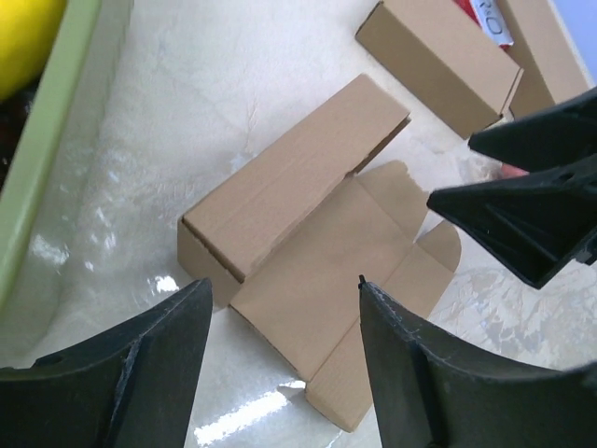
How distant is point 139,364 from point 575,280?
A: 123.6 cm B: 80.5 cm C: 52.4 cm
C
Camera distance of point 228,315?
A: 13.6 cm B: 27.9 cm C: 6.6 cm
B
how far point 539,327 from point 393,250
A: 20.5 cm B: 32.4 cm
A
